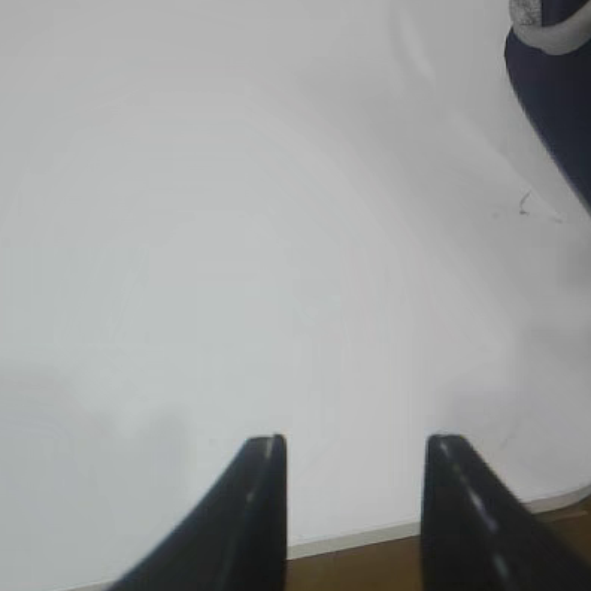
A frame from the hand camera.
fingertip plane to the grey handle located at (567, 36)	27 cm
gripper aim correction toward the grey handle located at (567, 36)	10 cm right / 6 cm up
